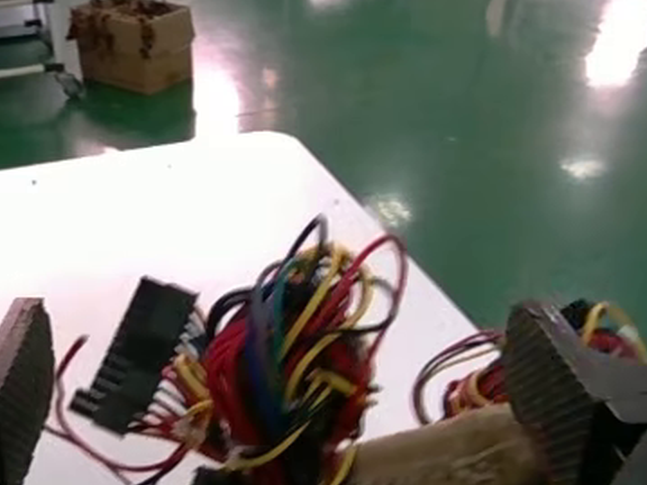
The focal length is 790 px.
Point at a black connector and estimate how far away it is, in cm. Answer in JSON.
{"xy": [159, 320], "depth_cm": 25.3}
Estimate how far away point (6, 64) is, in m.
3.282
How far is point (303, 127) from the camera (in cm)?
274.0
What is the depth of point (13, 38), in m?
3.529
